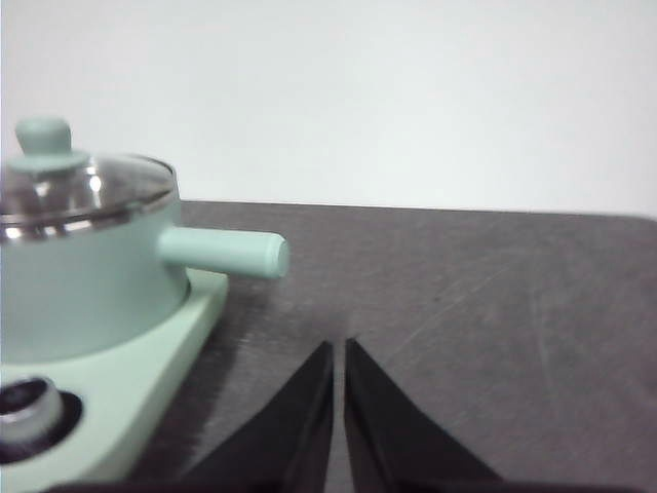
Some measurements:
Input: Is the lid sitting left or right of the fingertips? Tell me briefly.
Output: The lid? left.
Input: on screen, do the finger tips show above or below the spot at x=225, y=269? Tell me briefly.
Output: The finger tips appear below the spot at x=225, y=269 in the photo.
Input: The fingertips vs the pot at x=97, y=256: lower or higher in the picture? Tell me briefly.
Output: In the picture, the fingertips appear lower than the pot at x=97, y=256.
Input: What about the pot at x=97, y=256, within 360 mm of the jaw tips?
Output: Yes
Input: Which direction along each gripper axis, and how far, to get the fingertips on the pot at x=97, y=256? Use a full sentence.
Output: The gripper should go 143 mm left, 34 mm down and 152 mm forward.
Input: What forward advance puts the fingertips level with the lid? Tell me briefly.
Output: Approximately 175 mm.
